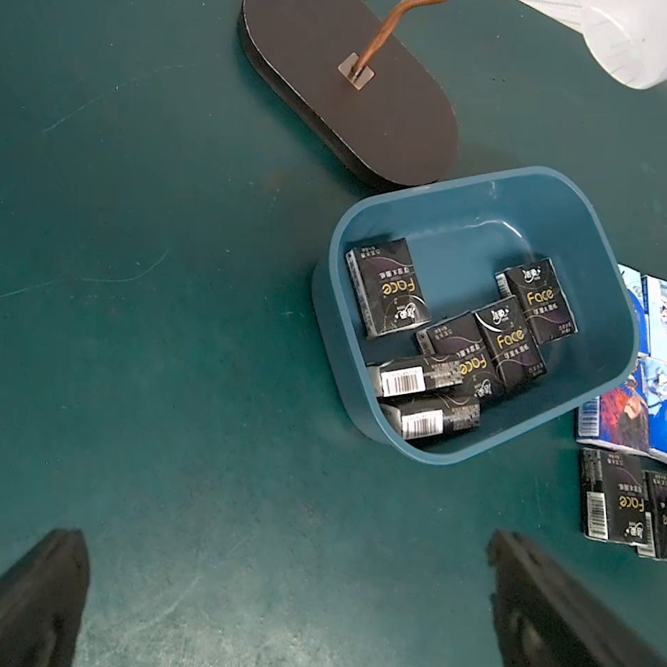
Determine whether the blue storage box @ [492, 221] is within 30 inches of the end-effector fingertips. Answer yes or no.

Yes

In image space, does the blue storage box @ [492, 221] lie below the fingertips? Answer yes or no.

No

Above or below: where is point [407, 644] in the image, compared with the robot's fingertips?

Below

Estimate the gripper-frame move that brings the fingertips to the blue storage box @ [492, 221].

Right by 6.8 inches; down by 1.5 inches; forward by 12.7 inches

